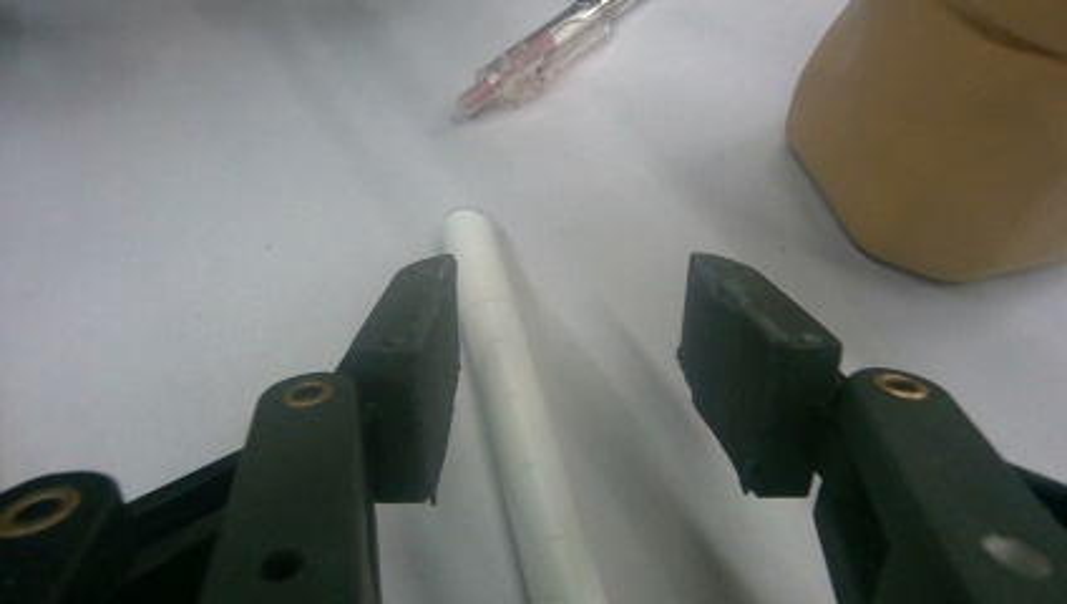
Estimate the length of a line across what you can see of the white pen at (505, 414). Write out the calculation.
Real span: about 1.4 cm
Edge pixels: (481, 422), (544, 403)
Apparent span = sqrt((544 - 481)^2 + (422 - 403)^2) = 66 px
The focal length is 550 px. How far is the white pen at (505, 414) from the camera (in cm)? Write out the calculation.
Distance = focal length * real span / apparent span = 550 * 1.4 / 66 = 11.7 cm
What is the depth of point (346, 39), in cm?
18.3
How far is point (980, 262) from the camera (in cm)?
11.7
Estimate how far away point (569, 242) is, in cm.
13.8
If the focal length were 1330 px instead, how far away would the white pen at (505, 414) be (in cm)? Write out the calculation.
Distance = focal length * real span / apparent span = 1330 * 1.4 / 66 = 28.2 cm
